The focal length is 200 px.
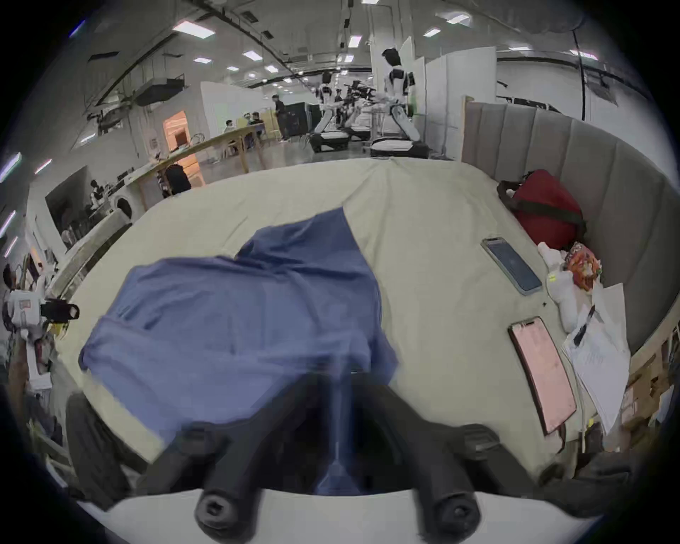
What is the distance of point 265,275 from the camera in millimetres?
308

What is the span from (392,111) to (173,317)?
256.5 centimetres

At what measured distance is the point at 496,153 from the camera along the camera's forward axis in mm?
547

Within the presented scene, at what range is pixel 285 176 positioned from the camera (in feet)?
2.515

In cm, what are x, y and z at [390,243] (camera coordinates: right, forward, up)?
(9.2, 35.6, 5.3)

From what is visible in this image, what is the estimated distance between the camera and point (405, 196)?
1.654 feet

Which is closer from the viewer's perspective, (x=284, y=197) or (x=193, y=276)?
(x=193, y=276)

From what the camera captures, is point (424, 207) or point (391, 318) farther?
point (424, 207)

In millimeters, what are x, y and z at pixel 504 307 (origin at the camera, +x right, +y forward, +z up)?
(244, 231, -52)

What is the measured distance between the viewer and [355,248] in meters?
0.334

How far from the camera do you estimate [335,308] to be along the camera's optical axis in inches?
8.10

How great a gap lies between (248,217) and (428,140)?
12.184ft

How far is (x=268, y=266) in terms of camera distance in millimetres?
318

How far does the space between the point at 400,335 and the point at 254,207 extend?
1.736 ft

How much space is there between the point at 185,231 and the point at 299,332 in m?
0.581

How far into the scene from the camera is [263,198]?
0.595 m

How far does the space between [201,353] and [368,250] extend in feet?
0.964

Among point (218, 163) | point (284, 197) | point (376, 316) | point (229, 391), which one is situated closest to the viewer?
point (229, 391)

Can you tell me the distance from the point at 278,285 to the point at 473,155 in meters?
1.026

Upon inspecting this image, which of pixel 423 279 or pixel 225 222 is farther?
pixel 225 222

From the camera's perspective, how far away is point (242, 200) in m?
0.613

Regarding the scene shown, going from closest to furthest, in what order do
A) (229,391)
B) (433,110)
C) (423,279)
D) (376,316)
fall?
(229,391) < (376,316) < (423,279) < (433,110)

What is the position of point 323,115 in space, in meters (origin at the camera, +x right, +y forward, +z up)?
(-0.281, 2.801, 2.731)
